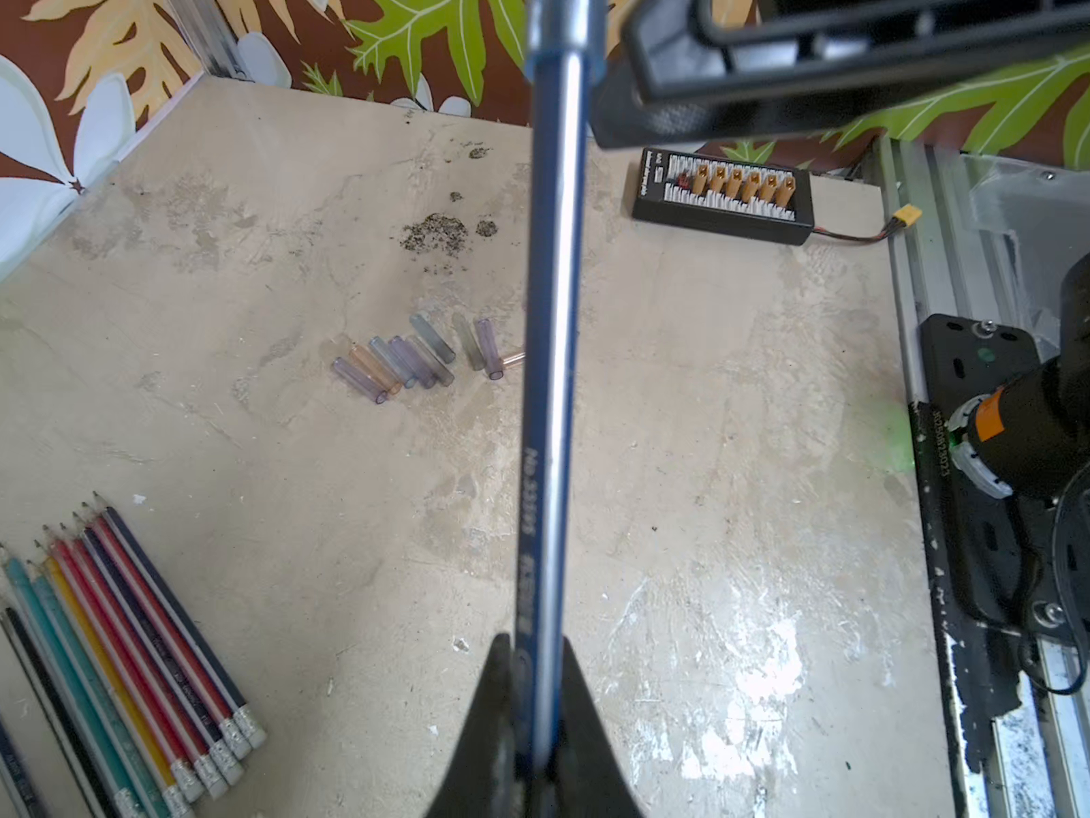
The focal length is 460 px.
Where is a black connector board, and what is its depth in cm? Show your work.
Position in the image: (684, 183)
Opposite edges: (638, 182), (812, 210)
Apparent span = sqrt((812 - 638)**2 + (210 - 182)**2) = 176 px
Physical span ~ 14.2 cm
Depth = focal length * physical span / apparent span = 460 * 14.2 / 176 = 37.1 cm
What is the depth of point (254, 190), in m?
0.424
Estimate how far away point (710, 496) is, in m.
0.288
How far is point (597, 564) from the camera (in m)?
0.271
